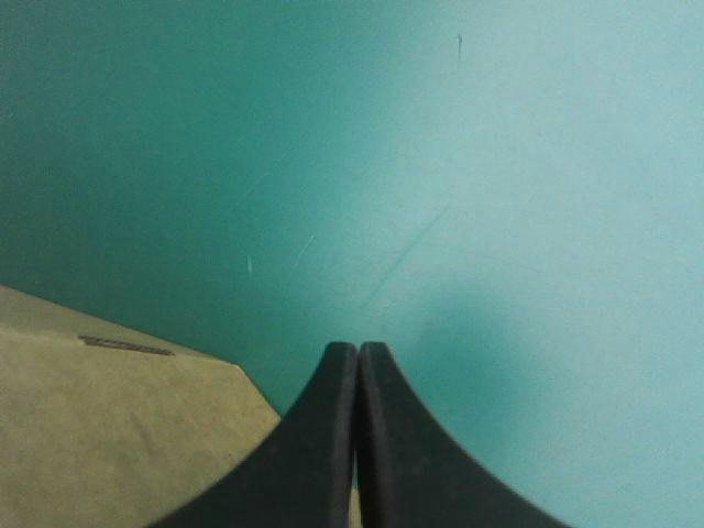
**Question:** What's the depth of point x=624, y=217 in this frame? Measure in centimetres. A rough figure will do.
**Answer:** around 25 centimetres

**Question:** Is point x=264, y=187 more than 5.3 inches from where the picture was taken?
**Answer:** yes

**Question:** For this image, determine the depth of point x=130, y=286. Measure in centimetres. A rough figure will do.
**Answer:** around 29 centimetres

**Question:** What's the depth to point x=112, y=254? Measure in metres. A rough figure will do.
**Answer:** around 0.30 metres

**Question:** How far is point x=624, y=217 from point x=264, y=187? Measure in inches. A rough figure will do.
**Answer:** around 7 inches

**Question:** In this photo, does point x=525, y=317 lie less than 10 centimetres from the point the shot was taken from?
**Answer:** no

